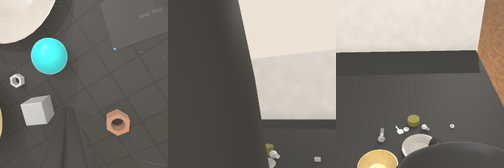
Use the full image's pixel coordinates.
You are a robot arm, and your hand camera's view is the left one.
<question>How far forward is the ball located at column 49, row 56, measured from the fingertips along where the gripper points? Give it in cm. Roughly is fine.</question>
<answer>2cm</answer>
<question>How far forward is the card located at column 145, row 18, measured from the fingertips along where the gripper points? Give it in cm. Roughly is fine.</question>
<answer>6cm</answer>
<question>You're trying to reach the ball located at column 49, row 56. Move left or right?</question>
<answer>left</answer>
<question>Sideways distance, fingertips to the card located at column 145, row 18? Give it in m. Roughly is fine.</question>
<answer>0.08m right</answer>
